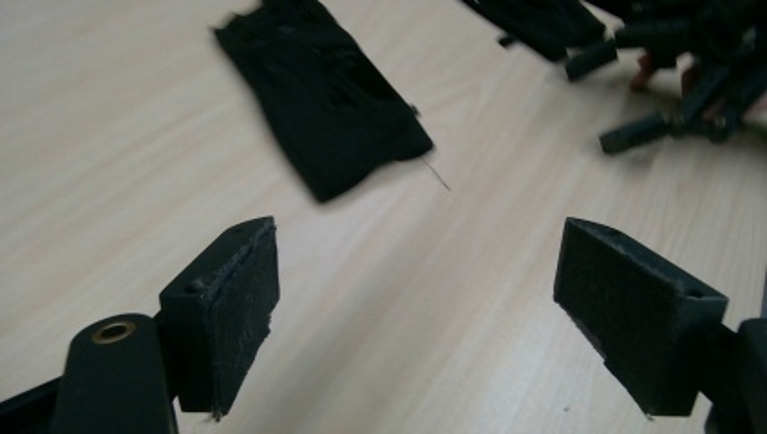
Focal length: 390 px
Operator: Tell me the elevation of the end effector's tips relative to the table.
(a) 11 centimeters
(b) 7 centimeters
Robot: (a) 11 centimeters
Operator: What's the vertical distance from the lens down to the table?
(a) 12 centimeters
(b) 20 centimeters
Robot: (b) 20 centimeters
